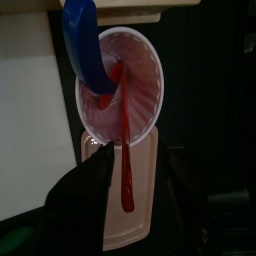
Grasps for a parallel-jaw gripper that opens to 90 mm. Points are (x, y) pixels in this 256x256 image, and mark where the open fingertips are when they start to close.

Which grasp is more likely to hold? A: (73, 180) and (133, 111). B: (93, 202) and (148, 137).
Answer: B

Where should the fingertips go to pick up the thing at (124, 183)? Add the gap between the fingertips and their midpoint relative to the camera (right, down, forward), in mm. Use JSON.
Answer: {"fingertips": [[104, 165], [136, 174]], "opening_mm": 32, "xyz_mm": [-7, 28, 138]}

